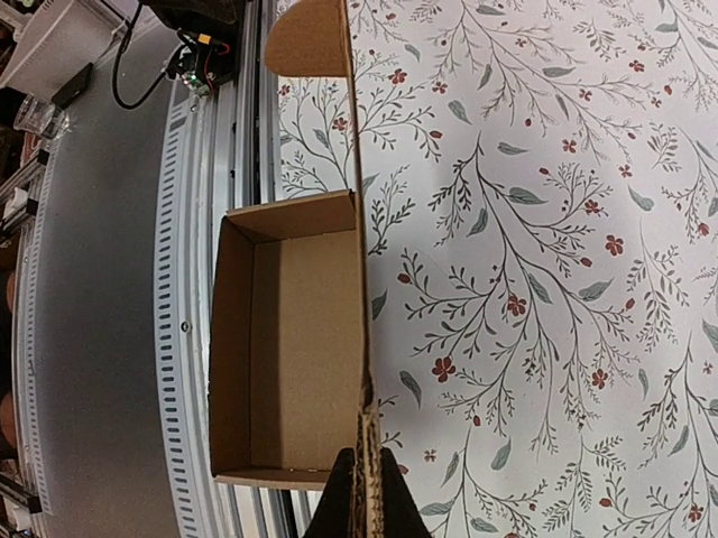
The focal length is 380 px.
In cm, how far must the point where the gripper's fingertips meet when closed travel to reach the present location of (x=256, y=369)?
18.1

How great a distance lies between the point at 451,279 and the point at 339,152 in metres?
0.159

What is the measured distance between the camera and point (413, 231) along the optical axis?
31.2cm

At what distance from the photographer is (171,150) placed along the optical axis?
42.9cm

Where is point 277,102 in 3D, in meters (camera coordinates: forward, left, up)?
(0.391, 0.092, 0.182)

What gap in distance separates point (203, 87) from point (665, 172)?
20.21 inches

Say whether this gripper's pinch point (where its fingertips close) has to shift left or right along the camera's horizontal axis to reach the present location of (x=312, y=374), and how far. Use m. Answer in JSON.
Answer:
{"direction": "left", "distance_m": 0.034}

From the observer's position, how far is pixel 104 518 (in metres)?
0.352

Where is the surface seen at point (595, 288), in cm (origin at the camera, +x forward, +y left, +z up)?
(25.7, -18.0, -1.6)

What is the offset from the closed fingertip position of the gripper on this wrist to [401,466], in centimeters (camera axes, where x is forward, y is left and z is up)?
(17.9, -3.0, -10.4)

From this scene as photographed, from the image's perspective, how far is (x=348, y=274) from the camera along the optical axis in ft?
0.894

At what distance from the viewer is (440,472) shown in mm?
263

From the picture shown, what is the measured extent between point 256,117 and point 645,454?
19.51 inches

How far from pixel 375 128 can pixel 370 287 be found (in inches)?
5.95

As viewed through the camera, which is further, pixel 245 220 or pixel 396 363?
pixel 396 363

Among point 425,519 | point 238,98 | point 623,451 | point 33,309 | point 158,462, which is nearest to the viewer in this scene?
point 425,519

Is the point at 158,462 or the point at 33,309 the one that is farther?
the point at 33,309

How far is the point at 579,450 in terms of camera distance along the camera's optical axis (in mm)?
234

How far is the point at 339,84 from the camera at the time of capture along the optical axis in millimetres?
370

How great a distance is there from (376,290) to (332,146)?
0.483 ft

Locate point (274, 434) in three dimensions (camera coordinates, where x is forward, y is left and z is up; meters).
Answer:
(0.237, 0.058, -0.113)

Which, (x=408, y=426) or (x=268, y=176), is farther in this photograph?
(x=268, y=176)

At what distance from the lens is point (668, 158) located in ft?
0.832

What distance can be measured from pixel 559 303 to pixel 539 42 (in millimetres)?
263

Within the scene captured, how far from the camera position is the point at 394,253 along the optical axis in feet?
1.028

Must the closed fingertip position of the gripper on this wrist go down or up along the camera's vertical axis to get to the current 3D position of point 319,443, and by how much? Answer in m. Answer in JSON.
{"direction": "down", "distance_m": 0.062}

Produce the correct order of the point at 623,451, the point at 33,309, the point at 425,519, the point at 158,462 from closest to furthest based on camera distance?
the point at 425,519 < the point at 623,451 < the point at 158,462 < the point at 33,309
